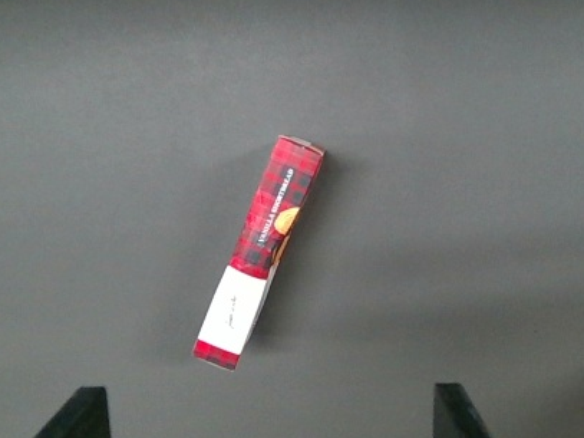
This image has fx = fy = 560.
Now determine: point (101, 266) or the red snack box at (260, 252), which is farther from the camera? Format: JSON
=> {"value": "point (101, 266)"}
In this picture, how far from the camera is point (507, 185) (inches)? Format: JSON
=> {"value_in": 21.4}
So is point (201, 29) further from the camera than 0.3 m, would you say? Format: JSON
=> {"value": true}
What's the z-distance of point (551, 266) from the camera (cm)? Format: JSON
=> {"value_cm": 55.2}
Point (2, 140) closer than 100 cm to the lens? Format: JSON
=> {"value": true}
